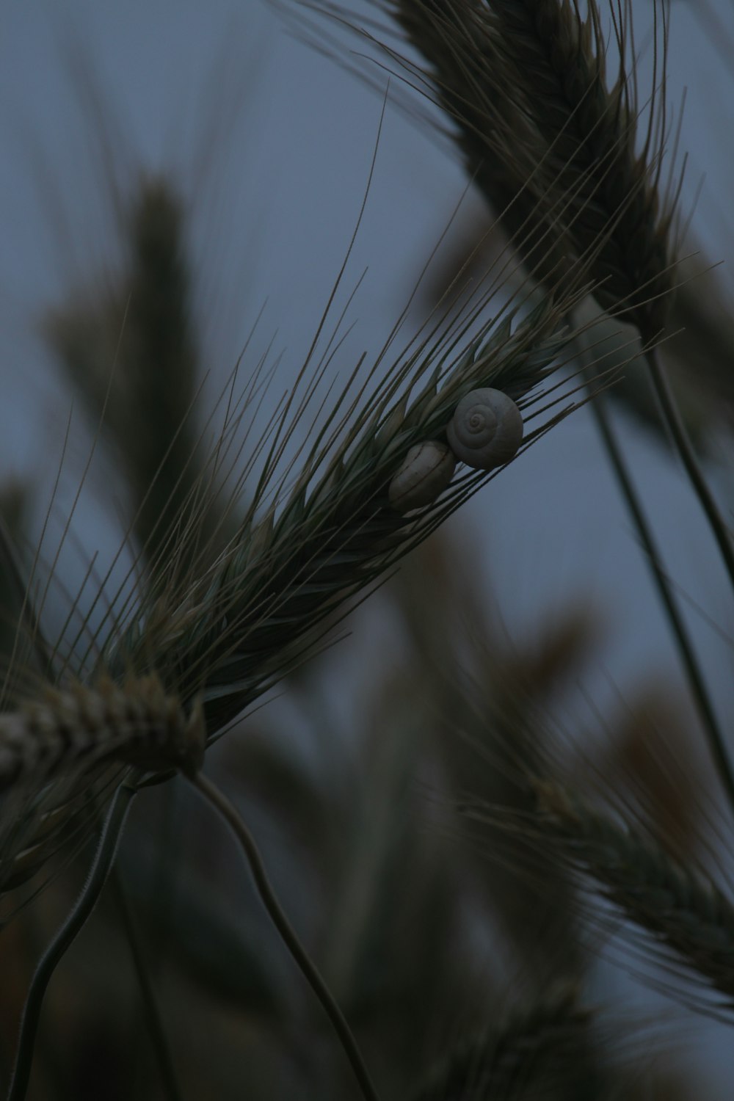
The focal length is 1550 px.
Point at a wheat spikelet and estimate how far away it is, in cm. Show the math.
Location: (329, 526)
Opposite edges: (167, 682), (560, 302)
Span in the image = √((560 − 167)² + (682 − 302)²) = 547 px
True span ≈ 8.7 cm
Depth = focal length × true span / span in the image = 1550 × 8.7 / 547 = 24.7 cm
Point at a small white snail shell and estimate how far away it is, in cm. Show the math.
Location: (485, 429)
Opposite edges: (476, 469), (495, 390)
Span in the image = √((495 − 476)² + (469 − 390)²) = 81 px
True span ≈ 1.2 cm
Depth = focal length × true span / span in the image = 1550 × 1.2 / 81 = 23.0 cm
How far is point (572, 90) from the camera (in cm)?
29.2
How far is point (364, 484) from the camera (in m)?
0.245
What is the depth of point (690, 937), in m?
0.297
